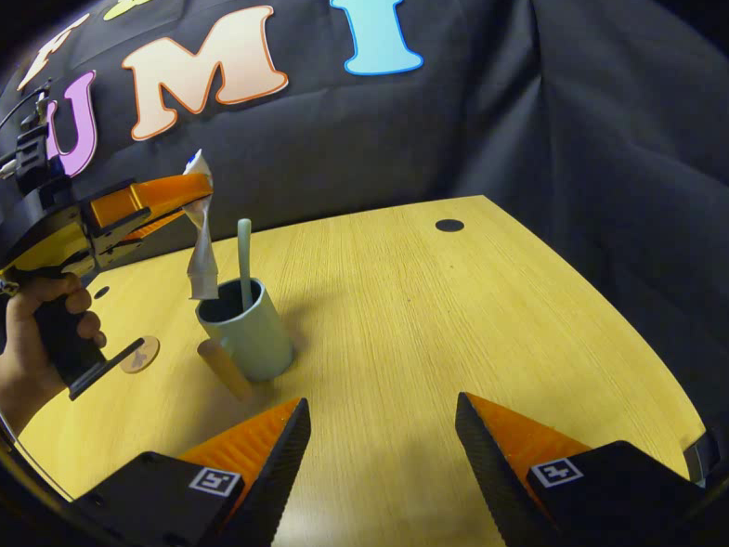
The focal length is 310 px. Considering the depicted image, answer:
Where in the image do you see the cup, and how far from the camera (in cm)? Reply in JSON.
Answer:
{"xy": [244, 329], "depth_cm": 24.8}

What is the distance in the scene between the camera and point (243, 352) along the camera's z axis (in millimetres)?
257

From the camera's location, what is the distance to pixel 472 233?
19.53 inches

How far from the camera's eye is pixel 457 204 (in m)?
0.620

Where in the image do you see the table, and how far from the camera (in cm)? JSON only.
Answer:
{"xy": [434, 307], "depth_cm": 34.8}

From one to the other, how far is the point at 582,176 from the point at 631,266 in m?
0.265

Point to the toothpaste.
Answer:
[201, 241]

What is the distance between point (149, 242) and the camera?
0.631 meters

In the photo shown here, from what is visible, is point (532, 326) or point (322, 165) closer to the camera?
point (532, 326)

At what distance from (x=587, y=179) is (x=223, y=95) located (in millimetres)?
838

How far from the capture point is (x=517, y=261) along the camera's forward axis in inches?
15.76

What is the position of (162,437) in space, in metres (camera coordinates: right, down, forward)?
(-0.226, 0.201, 0.220)

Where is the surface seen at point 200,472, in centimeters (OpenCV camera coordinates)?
(-5.5, 7.3, 6.5)

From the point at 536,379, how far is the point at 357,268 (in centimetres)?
30.6

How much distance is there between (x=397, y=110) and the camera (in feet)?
1.761

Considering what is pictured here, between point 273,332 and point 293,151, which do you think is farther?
point 293,151

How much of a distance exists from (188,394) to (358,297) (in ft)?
0.858

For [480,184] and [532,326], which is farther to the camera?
[480,184]

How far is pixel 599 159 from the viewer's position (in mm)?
465

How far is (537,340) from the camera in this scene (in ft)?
0.888
